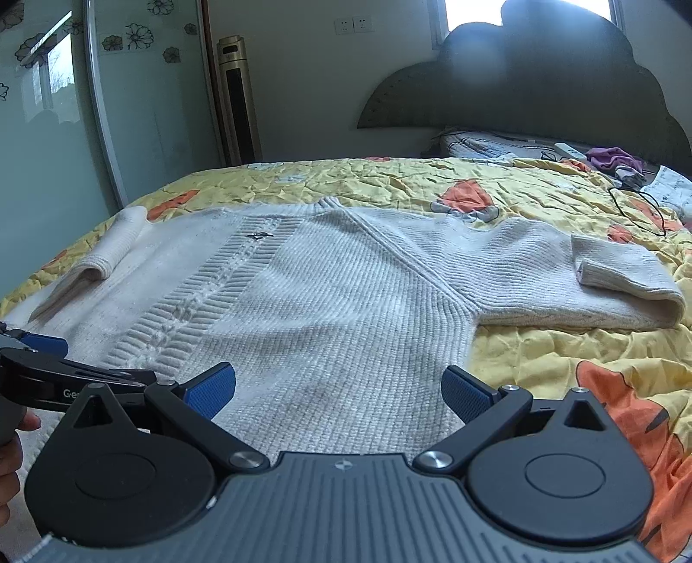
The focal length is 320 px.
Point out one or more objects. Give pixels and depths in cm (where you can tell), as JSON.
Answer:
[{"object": "glass wardrobe door", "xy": [52, 130]}, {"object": "pillow", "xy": [485, 145], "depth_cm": 88.3}, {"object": "remote", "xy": [571, 150], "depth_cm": 88.0}, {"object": "crumpled yellow quilt", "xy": [433, 182], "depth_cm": 55.8}, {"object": "black cable", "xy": [640, 208]}]

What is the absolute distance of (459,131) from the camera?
1149 millimetres

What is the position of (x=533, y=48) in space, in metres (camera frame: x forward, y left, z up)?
(0.970, -0.888, 1.113)

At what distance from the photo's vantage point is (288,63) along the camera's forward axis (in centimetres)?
124.9

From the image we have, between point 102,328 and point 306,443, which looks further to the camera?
point 102,328

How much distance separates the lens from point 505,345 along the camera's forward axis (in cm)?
20.9

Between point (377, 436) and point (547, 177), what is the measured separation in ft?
2.21

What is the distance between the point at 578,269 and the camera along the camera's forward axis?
0.26 metres

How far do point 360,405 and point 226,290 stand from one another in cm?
18.0

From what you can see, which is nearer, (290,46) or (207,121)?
(290,46)

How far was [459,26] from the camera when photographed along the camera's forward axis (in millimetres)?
1008

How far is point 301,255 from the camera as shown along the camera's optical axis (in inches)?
13.45

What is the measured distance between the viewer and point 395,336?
22.0 cm

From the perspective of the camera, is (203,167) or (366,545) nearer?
(366,545)

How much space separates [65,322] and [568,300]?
50.4cm

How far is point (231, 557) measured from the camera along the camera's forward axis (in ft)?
0.11

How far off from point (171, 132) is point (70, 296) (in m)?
1.16

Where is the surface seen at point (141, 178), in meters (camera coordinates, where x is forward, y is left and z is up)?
(1.020, 0.772, 0.431)
